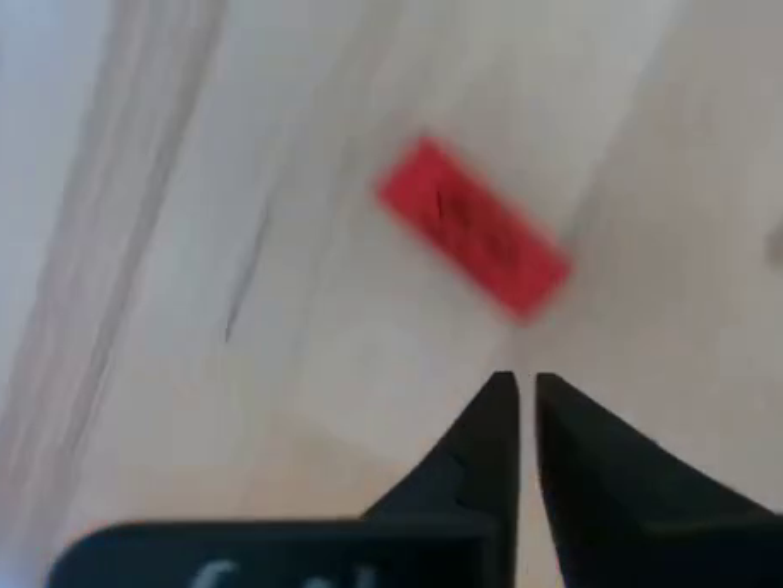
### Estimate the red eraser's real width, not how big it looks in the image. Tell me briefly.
The red eraser: about 0.018 m.

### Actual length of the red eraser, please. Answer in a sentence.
It measures roughly 0.048 m.

